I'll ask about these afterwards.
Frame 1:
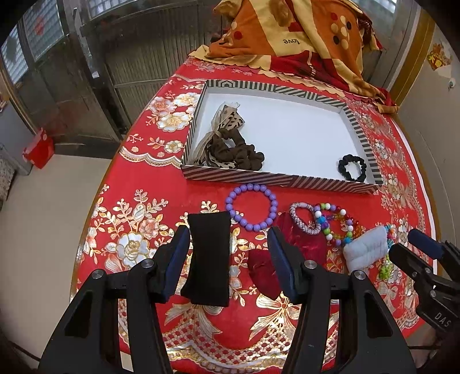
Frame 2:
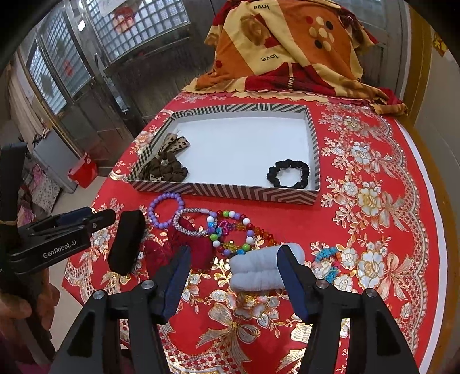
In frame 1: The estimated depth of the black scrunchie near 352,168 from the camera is 0.270 metres.
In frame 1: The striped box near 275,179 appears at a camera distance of 0.229 metres.
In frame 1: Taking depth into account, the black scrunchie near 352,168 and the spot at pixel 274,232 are 0.267 metres apart.
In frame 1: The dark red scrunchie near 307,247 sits 0.191 metres from the camera.
